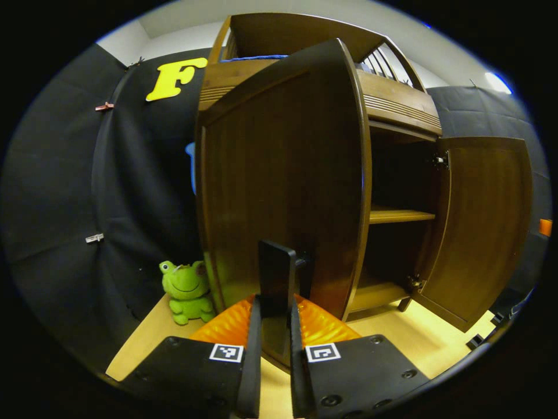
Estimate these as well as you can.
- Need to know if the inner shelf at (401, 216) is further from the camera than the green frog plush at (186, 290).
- No
